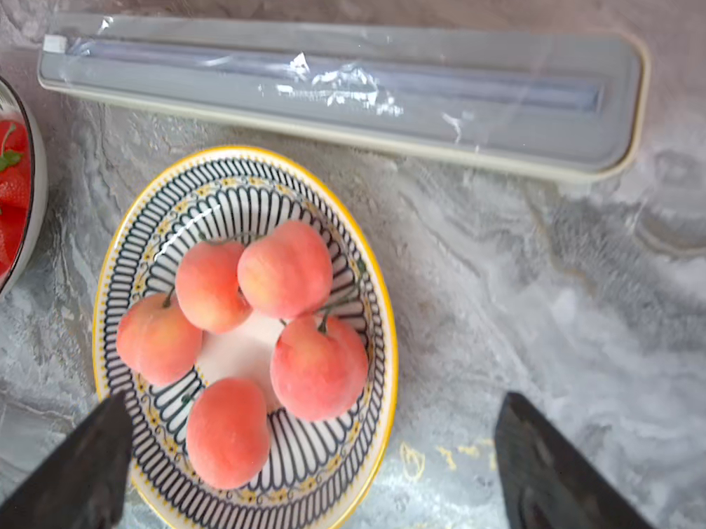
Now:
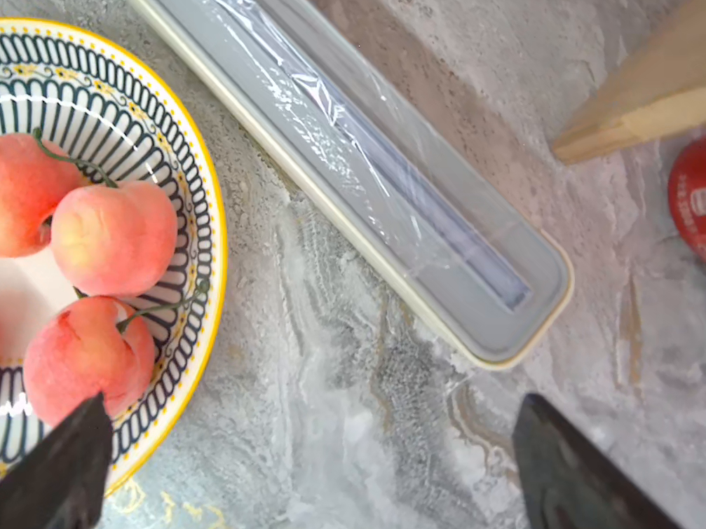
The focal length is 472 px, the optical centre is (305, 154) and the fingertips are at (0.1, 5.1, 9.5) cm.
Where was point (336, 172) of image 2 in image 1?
[389, 116]
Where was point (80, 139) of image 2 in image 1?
[236, 225]
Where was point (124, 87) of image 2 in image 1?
[239, 171]
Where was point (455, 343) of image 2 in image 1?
[566, 174]
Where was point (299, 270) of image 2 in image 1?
[435, 212]
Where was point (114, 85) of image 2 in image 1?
[233, 174]
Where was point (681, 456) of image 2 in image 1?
out of view
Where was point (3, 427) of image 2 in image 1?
[298, 451]
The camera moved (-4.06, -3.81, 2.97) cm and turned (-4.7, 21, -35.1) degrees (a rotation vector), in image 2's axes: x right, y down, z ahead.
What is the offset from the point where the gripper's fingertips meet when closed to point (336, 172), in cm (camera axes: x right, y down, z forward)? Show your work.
Same point in image 1: (389, 116)
Lens distortion: small
Without the rotation = (389, 116) rotated by (4.7, -21, 35.1) degrees = (243, 83)
Shift in x = 243 − 336 = -93 px
Pixels from centre = 243 − 305 = -62 px
Depth = (focal length × move right − pixels from centre × move ahead) / shift = (472 × (-4.06) − (-62) × 2.97) / (-93) = (-1916.32 − (-184.14)) / (-93) = -1732.18 / (-93) = 18.6 cm
Right of the camera = (x − centre x) × depth / focal length = (336 − 305) × 18.6 / 472 = 1.2 cm
Down from the camera = (y − centre y) × depth / focal length = (172 − 154) × 18.6 / 472 = 0.7 cm
From the fingertips = (right, down, depth) − fingertips = (1.2, 0.7, 18.6) − (0.1, 5.1, 9.5) = (1.1, -4.4, 9.1) cm
Between the fingers? no
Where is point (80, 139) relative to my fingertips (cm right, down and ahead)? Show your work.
Same point in image 1: (236, 225)
Lens distortion: small, but non-square pixels can throw off triangulation
Estimated depth ≈ 24.0 cm
Right of the camera = (x − centre x) × depth / focal length = (80 − 305) × 24.0 / 472 = -11.4 cm
Down from the camera = (y − centre y) × depth / focal length = (139 − 154) × 24.0 / 472 = -0.8 cm
From the fingertips = (right, down, depth) − fingertips = (-11.4, -0.8, 24.0) − (0.1, 5.1, 9.5) = (-11.5, -5.9, 14.5) cm
Between the fingers? no
